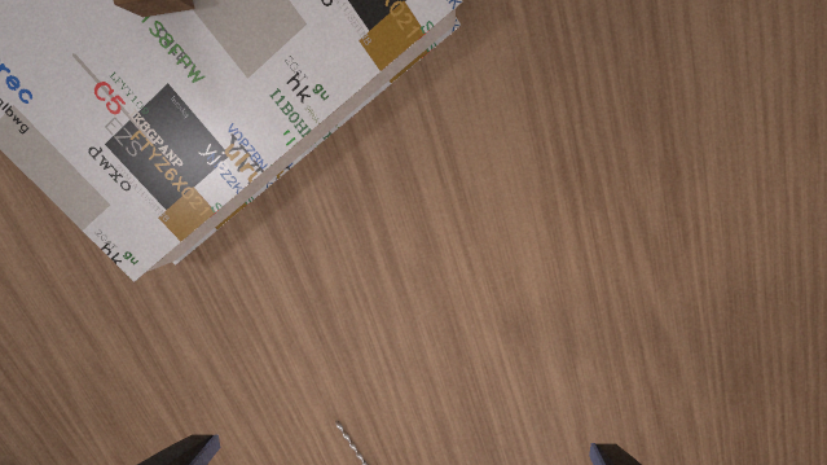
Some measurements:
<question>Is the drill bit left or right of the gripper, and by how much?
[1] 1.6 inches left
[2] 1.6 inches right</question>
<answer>1</answer>
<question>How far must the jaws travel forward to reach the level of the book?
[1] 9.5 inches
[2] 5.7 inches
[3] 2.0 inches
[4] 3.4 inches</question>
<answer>4</answer>
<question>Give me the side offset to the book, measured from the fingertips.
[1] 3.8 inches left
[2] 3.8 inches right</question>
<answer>1</answer>
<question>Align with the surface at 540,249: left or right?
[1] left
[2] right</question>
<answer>2</answer>
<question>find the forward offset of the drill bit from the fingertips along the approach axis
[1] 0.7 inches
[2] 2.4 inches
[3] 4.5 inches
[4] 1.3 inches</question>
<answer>3</answer>
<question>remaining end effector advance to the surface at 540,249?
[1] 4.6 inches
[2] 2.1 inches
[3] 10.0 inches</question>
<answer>1</answer>
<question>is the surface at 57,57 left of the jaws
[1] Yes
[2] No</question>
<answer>1</answer>
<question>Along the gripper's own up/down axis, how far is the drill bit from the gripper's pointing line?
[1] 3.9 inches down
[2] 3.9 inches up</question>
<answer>1</answer>
